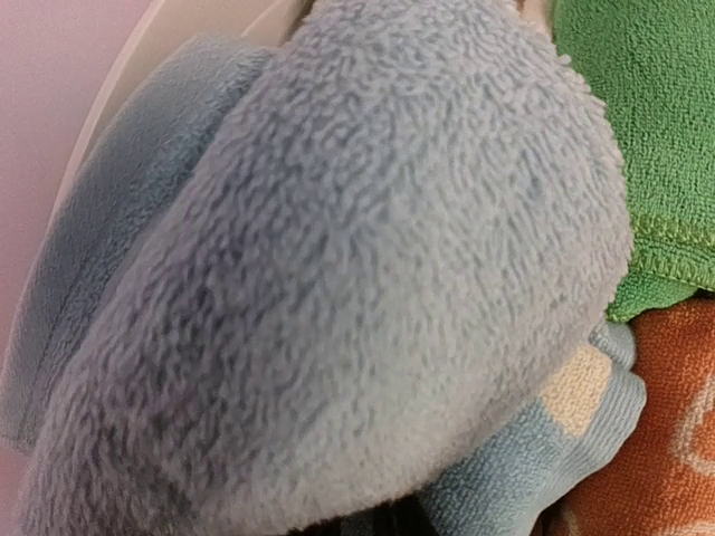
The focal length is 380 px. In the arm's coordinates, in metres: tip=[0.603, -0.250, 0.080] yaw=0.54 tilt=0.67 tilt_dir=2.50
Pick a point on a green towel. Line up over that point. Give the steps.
Green towel: pixel (644, 53)
Going straight down, the gripper lands at: (357, 472)
Error right in the picture: about 0.089 m
Error up in the picture: about 0.104 m
Picture right, in the arm's axes = (cos(yaw), sin(yaw)) = (cos(0.54), sin(0.54)) = (0.858, 0.514)
Picture up, in the arm's axes = (-sin(yaw), cos(yaw)) = (-0.514, 0.858)
Move = error right * picture right + error up * picture up = 0.089 * (0.858, 0.514) + 0.104 * (-0.514, 0.858) = (0.023, 0.135) m
Goal = tip + move = (0.603, -0.250) + (0.023, 0.135) = (0.626, -0.115) m
Distance to move = sqrt(0.023^2 + 0.135^2) = 0.137 m
Lined up before moving (within 0.02 m)? 0.137 >= 0.02, so no
